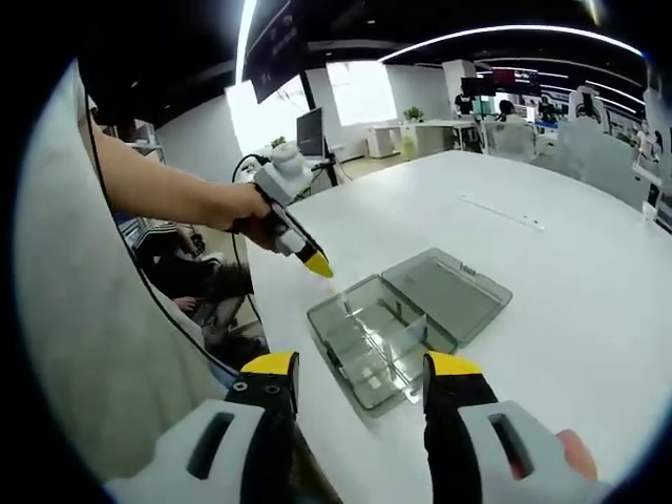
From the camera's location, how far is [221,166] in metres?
3.458

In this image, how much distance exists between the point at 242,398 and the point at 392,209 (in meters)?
0.585

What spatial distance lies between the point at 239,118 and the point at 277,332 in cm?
444.6

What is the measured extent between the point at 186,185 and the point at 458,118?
4861 millimetres

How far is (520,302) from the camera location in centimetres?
25.5

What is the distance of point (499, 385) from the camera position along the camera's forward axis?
0.177 metres

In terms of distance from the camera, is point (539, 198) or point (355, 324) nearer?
point (355, 324)

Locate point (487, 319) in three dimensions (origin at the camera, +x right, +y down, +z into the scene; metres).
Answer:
(0.168, 0.080, 0.232)

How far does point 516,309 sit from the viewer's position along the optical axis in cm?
25.0

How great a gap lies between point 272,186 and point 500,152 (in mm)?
2103

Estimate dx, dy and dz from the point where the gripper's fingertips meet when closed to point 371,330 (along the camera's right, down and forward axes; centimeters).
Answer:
(1.4, 4.9, 16.9)

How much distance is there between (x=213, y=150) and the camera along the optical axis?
3.269 m

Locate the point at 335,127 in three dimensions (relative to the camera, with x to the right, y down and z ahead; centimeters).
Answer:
(-37.4, -271.8, 414.4)

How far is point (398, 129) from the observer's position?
4037 millimetres

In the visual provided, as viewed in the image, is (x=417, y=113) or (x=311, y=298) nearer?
(x=311, y=298)

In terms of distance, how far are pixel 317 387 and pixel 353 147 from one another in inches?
195.46

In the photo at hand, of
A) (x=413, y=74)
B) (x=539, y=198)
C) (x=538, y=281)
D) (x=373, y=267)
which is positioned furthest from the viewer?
(x=413, y=74)

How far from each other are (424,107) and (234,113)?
443.8 centimetres

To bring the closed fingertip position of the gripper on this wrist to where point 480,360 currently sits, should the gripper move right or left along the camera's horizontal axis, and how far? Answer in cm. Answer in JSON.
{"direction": "right", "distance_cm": 14.2}

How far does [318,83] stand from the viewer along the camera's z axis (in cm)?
356.5

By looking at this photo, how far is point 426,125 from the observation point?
3251mm

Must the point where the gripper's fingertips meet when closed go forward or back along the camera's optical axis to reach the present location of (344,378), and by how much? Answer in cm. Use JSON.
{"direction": "forward", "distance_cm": 8.4}

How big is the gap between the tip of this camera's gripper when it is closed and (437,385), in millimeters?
58

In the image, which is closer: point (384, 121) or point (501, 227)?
point (501, 227)

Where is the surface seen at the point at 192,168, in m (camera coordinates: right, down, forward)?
(-3.101, -1.682, 3.210)

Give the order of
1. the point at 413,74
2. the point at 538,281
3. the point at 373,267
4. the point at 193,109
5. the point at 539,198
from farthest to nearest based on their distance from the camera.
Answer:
the point at 413,74 > the point at 193,109 > the point at 539,198 > the point at 373,267 > the point at 538,281

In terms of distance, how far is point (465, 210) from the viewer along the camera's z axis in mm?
509
